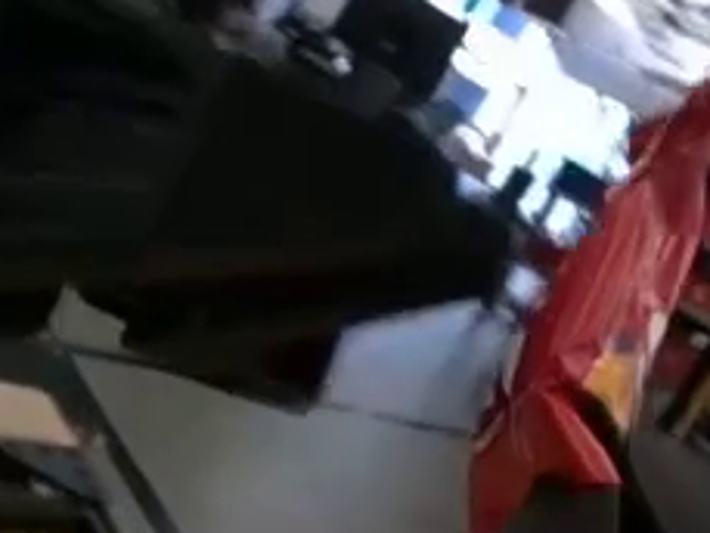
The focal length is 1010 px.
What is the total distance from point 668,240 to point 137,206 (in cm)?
6.8

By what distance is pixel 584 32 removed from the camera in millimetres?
4468

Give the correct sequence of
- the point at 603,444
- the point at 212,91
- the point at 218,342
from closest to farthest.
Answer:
the point at 603,444 → the point at 212,91 → the point at 218,342

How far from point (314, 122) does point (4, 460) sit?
0.593 meters

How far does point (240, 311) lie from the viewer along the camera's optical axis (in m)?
0.167

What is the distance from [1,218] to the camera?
0.461 ft

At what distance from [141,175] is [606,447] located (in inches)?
2.90

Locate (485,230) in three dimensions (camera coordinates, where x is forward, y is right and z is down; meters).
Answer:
(0.145, 0.019, -0.005)

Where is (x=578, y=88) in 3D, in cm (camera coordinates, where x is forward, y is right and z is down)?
(430.7, 97.2, -77.0)

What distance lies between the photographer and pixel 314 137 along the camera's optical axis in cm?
13.4

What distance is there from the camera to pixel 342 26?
4.481 metres

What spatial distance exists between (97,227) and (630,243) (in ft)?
0.225

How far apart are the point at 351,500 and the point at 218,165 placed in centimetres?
297.9

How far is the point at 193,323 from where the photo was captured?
0.172 m

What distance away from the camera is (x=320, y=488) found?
9.806 feet

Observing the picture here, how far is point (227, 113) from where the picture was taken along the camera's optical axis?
0.137m

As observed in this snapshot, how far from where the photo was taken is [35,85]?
152 mm

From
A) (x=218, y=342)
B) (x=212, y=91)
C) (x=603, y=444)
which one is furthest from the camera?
(x=218, y=342)

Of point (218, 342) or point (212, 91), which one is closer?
point (212, 91)

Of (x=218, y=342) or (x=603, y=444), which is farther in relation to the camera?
(x=218, y=342)

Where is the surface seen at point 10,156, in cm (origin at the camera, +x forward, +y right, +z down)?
(14.8, -4.7, -1.5)
